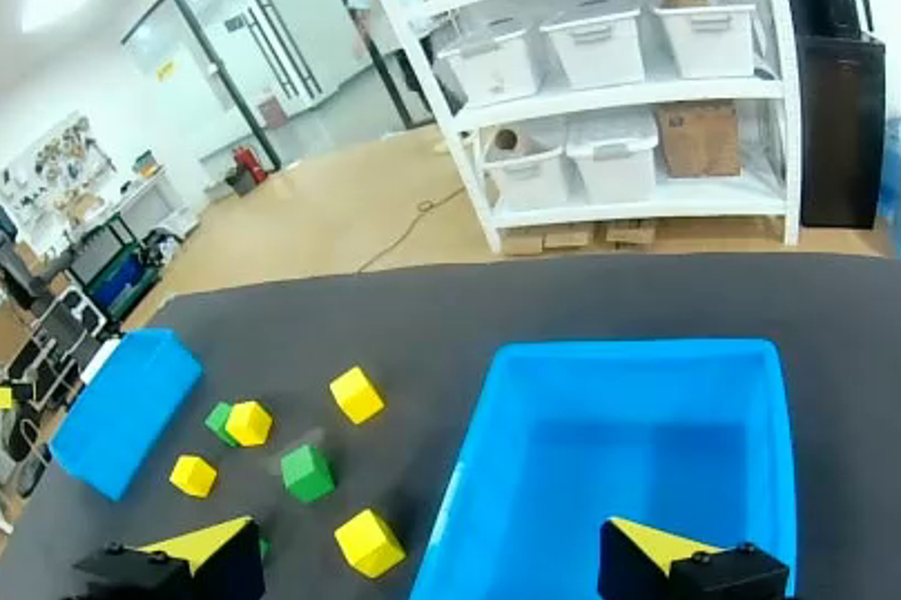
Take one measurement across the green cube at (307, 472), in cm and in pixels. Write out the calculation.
Actual span ~ 4.7 cm
Edges: (300, 444), (314, 501)
Span in pixels = sqrt((314 - 300)**2 + (501 - 444)**2) = 59 px
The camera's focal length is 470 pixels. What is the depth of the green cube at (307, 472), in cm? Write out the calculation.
Distance = focal length * actual span / span in pixels = 470 * 4.7 / 59 = 37.4 cm
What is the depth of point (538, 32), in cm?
126.5
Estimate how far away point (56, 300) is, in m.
2.56
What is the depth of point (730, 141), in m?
1.22
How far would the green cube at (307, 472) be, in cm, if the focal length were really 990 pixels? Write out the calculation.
Distance = focal length * actual span / span in pixels = 990 * 4.7 / 59 = 78.9 cm
